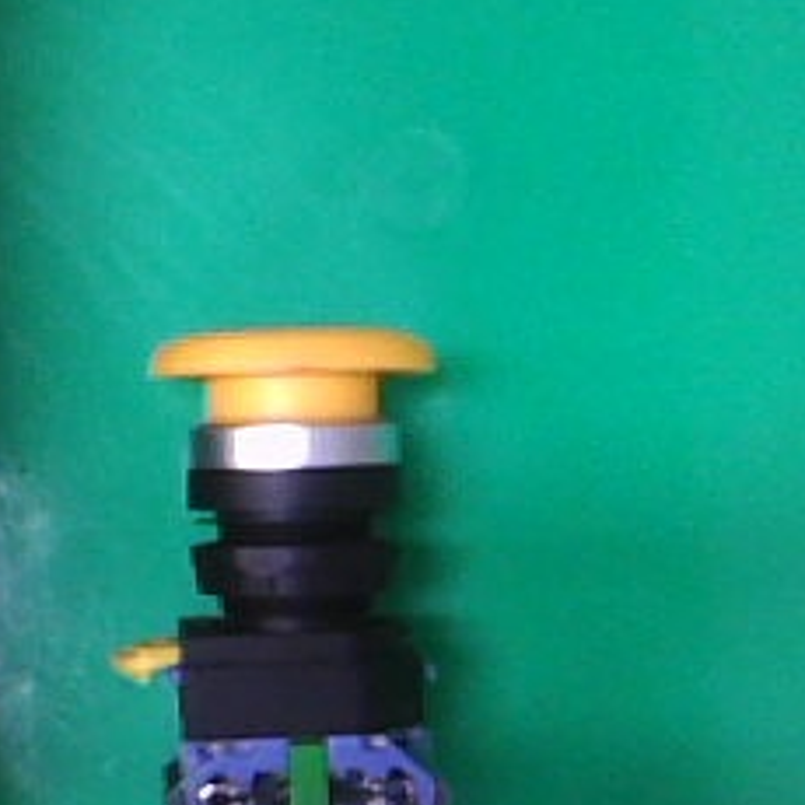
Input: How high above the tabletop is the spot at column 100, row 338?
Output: Its height is 0.0 centimeters.
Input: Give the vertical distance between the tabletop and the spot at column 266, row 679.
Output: It's 3.7 centimeters up.
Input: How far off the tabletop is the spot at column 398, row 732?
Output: It's 3.5 centimeters up.
